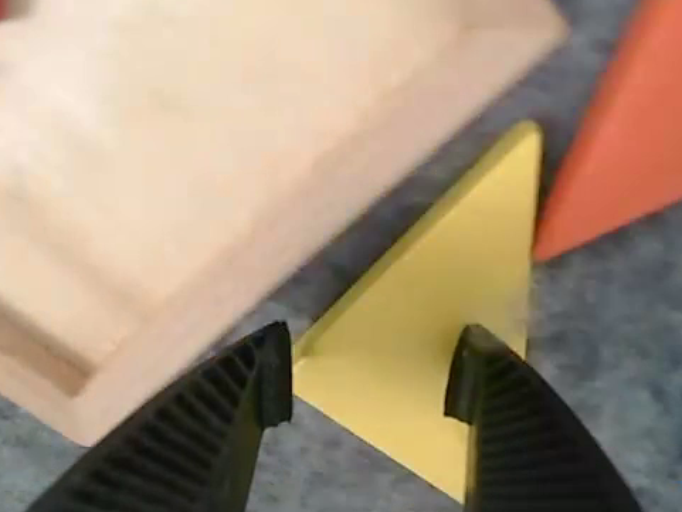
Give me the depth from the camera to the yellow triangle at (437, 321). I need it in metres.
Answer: About 0.118 m.
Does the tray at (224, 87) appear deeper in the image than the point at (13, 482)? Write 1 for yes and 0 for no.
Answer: 0
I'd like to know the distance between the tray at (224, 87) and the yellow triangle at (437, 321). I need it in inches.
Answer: That's roughly 2.2 in.
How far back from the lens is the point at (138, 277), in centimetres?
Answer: About 12.1 cm.
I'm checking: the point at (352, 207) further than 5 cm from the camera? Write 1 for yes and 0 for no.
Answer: 1
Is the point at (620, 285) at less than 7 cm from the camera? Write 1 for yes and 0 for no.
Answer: 0
